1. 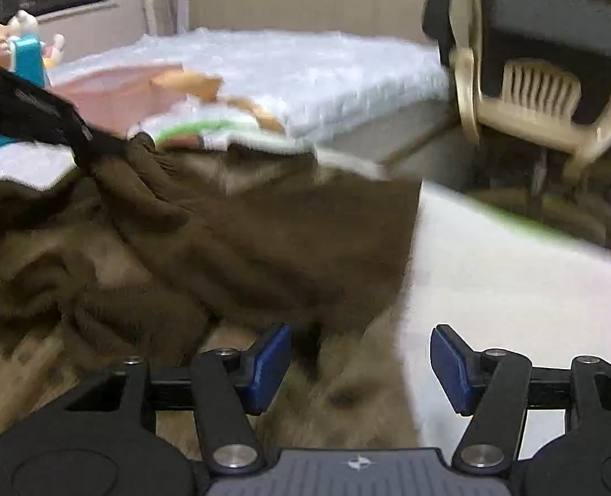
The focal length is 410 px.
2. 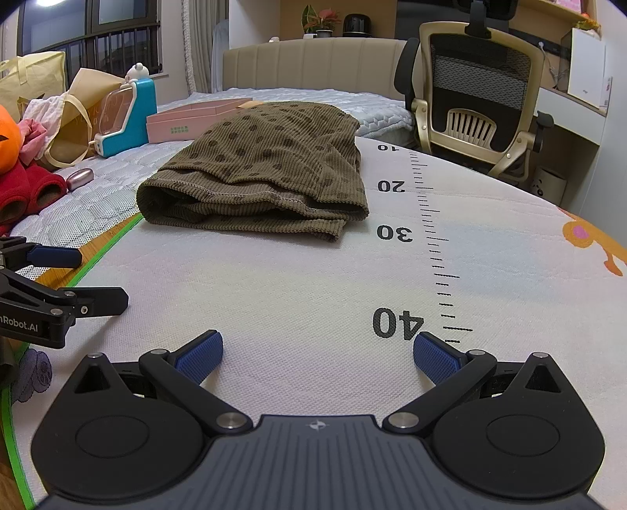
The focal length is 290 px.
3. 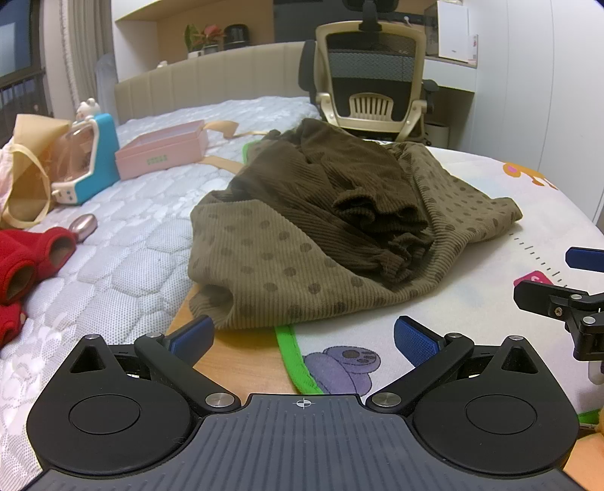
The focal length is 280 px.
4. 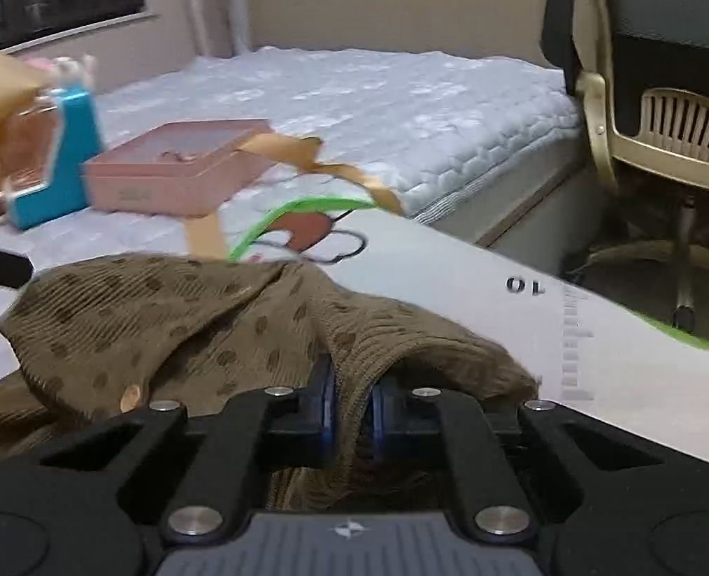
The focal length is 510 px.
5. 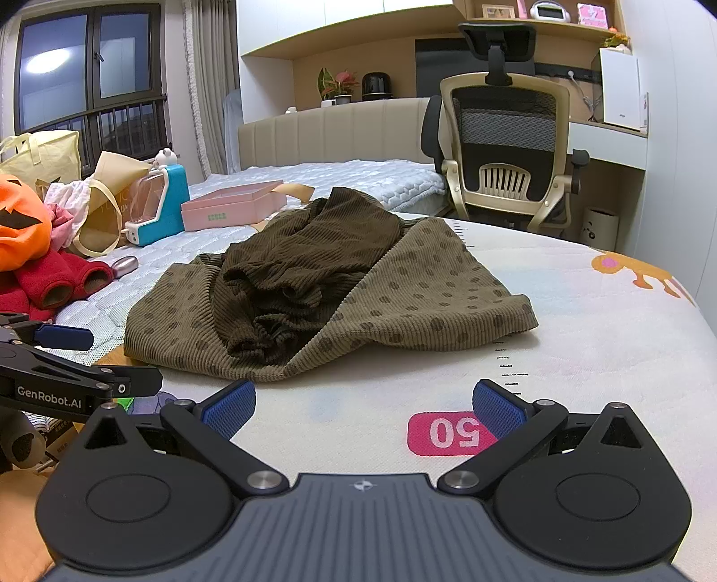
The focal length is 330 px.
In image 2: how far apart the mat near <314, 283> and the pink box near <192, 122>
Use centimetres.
51.6
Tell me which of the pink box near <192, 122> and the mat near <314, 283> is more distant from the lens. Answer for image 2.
pink box
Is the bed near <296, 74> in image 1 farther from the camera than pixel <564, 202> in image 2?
no
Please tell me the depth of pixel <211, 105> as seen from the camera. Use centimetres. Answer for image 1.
59.3
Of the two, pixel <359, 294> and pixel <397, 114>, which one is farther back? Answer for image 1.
pixel <397, 114>
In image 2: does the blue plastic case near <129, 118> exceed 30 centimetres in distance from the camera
yes
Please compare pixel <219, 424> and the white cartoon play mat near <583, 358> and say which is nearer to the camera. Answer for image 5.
pixel <219, 424>
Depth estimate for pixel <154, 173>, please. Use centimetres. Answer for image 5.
63.6
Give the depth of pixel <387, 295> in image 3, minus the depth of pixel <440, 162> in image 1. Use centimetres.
-91.6
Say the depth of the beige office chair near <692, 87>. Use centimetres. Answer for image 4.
78.3
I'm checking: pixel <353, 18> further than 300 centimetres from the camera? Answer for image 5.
no
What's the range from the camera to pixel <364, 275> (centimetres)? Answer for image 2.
19.8
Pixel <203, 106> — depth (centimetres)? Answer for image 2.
64.7
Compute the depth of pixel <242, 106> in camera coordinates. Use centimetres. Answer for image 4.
106.4
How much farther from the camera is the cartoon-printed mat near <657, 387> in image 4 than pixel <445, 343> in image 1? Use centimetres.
16.7
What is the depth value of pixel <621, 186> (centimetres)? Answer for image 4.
95.7
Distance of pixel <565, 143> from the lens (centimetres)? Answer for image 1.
77.6
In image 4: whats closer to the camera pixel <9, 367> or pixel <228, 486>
pixel <228, 486>
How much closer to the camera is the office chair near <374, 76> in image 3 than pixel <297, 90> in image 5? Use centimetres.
112.8
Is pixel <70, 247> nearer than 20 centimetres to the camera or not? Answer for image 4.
no
